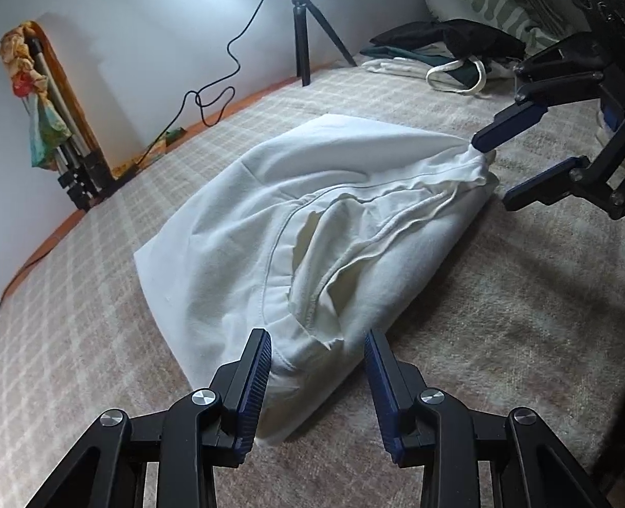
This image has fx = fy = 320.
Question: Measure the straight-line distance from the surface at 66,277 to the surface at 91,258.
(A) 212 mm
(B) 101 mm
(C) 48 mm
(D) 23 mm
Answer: C

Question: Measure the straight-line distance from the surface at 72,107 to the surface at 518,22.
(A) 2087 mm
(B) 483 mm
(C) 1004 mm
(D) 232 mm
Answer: C

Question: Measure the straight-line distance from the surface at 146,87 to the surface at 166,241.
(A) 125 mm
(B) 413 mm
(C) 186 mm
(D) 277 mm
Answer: B

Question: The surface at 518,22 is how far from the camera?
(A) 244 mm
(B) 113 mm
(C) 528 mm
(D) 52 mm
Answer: C

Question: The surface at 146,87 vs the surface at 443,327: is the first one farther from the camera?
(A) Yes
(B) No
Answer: A

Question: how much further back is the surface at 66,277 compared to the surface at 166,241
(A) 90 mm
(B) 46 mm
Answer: A

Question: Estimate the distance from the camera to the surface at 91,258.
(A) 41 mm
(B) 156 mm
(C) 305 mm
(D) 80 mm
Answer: C

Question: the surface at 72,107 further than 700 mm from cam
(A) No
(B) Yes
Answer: A

